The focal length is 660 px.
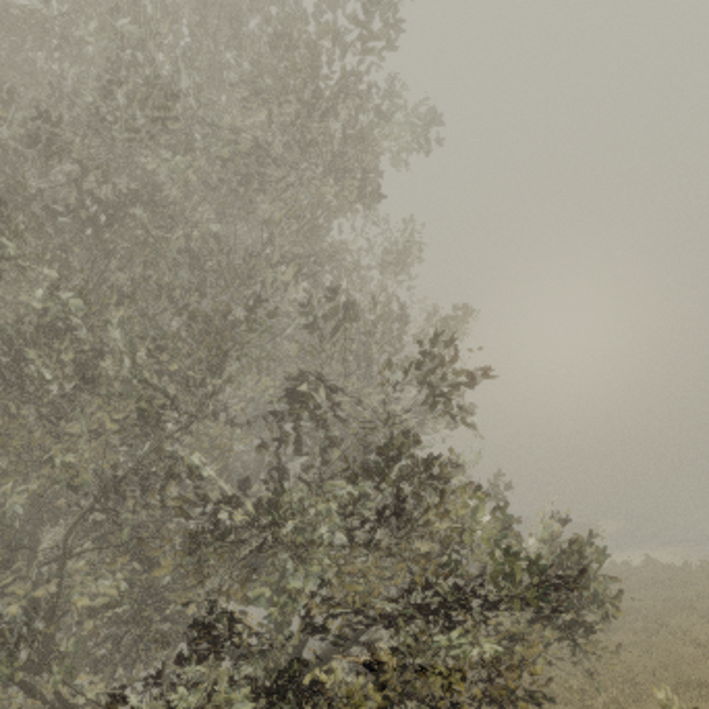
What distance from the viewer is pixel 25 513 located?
903 cm

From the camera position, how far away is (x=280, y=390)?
28.2ft

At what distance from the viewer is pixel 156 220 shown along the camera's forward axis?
31.6 ft

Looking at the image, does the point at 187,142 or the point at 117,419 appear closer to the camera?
the point at 117,419

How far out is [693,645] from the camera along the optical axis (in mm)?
16235

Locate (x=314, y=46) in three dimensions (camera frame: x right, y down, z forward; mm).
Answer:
(-555, -3938, 9652)

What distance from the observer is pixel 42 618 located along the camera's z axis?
21.2 feet

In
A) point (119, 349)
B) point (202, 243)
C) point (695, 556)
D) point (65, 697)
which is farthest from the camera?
point (695, 556)

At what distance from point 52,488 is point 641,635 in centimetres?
1587

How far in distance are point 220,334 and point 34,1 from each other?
4.64 m

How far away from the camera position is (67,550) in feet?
26.2

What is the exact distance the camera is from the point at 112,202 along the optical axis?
824cm

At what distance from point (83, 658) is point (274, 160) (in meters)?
7.22

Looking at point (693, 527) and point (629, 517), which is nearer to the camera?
point (693, 527)

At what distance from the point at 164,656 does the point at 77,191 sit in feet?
24.6

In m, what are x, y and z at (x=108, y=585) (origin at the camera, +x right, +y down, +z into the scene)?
(-3.09, 2.90, 7.86)

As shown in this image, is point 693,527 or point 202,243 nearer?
point 202,243

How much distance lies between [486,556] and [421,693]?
288 centimetres

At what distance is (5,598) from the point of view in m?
7.36

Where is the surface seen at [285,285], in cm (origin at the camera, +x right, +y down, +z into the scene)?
(-108, -97, 1048)

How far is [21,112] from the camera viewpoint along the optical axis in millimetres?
9026

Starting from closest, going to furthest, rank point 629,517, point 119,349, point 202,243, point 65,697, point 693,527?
point 119,349, point 65,697, point 202,243, point 693,527, point 629,517
